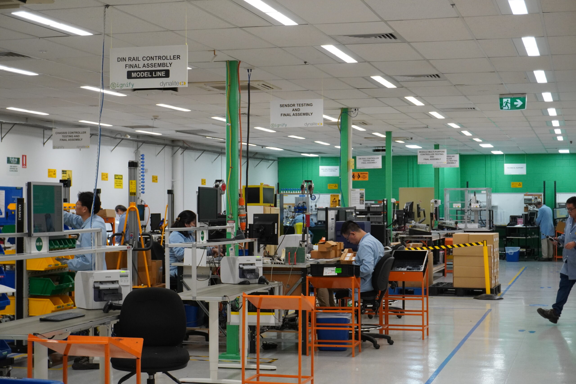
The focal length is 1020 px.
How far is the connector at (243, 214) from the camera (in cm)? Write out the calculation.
Opposite edges: (241, 193), (241, 230)
Physical span ≈ 36.8 cm
Span in pixels = 230 − 193 = 37 px
Depth = focal length × physical span / span in pixels = 1020 × 36.8 / 37 = 1014.5 cm
